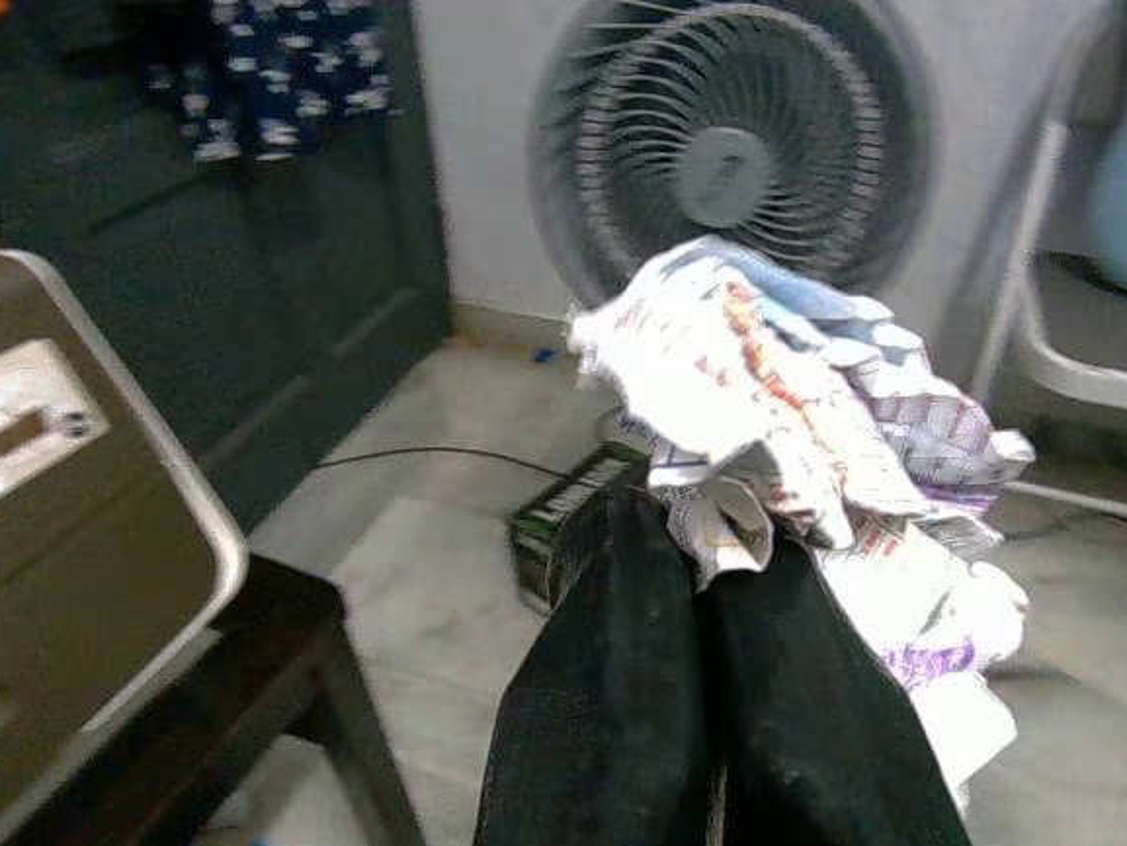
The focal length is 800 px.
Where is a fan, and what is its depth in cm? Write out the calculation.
Position in the image: (762, 126)
Opposite edges: (532, 152), (928, 152)
Apparent size = 928 - 532 = 396 px
True size ≈ 24.8 cm
Depth = focal length · true size / apparent size = 800 · 24.8 / 396 = 50.1 cm
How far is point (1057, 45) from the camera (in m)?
1.011
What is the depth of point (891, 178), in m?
0.497
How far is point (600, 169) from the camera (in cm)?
52.3
